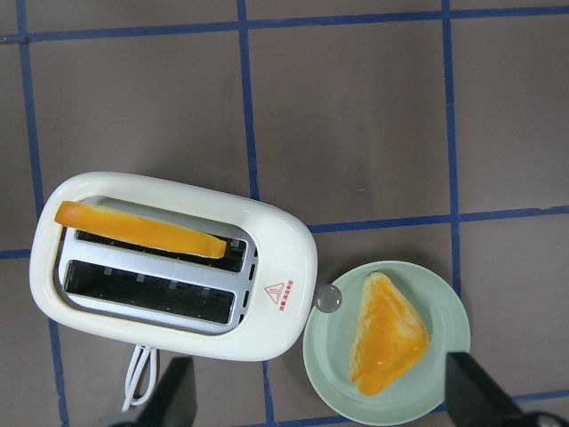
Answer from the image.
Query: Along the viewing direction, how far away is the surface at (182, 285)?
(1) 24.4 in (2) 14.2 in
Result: 2
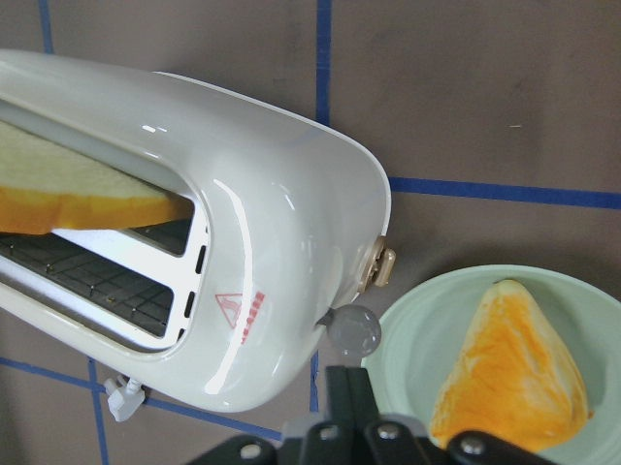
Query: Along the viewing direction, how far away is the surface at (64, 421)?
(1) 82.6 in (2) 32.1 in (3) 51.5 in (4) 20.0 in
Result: 4
